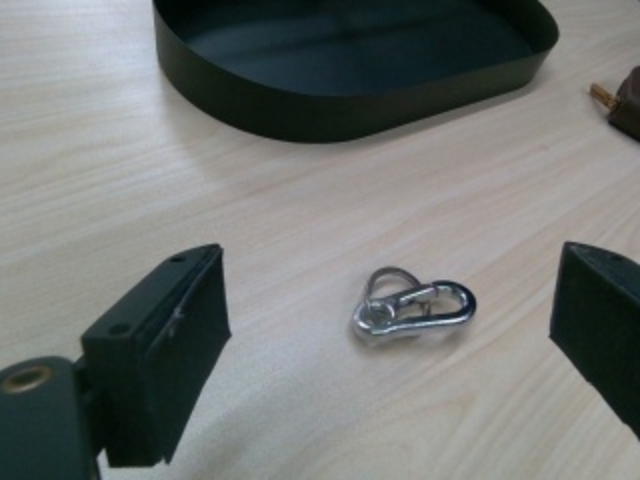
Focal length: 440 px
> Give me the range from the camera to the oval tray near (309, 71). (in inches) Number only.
10.2
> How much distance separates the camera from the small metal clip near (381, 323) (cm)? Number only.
16.4
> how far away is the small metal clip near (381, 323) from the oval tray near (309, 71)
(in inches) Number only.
6.6
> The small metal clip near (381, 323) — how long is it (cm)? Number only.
4.6
